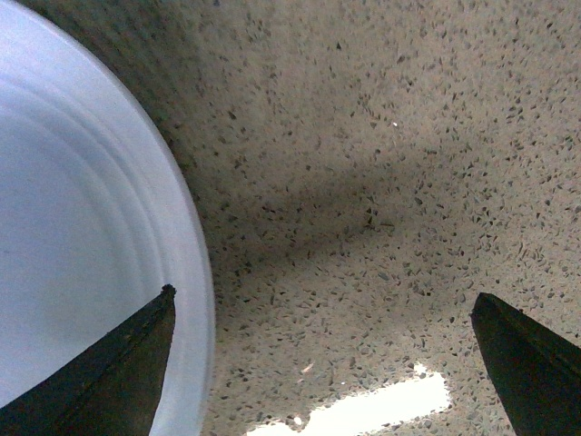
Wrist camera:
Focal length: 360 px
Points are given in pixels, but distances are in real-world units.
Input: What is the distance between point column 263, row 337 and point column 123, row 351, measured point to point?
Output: 6.5 cm
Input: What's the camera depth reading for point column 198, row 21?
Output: 13.2 cm
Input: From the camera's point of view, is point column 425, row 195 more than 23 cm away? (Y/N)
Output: N
